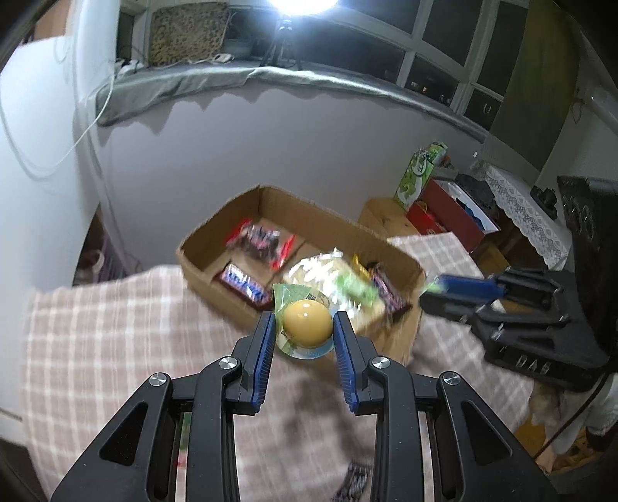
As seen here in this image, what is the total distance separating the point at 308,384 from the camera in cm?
22.3

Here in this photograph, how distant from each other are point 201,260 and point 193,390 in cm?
23.3

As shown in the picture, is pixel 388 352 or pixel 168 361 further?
pixel 388 352

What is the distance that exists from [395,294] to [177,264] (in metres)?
0.812

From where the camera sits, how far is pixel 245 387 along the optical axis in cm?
7.0

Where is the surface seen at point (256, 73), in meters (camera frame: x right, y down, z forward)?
(-0.115, -0.435, 0.435)

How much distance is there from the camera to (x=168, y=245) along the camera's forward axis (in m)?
0.742

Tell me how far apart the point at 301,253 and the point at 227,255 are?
0.103 metres

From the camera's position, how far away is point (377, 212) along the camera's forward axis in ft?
2.958

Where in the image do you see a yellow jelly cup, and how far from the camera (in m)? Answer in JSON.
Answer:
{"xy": [307, 323], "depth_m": 0.113}

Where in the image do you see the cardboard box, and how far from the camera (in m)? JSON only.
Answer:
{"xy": [247, 201], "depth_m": 0.319}

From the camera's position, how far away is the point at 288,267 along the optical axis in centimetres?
31.3

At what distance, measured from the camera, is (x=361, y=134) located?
2.229 ft

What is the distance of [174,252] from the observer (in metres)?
0.775

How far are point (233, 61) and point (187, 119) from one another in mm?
463

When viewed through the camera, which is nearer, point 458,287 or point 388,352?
point 458,287

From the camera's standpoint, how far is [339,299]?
0.249 meters

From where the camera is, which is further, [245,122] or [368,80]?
[368,80]

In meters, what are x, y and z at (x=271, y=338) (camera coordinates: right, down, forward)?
(-0.015, 0.037, 0.103)
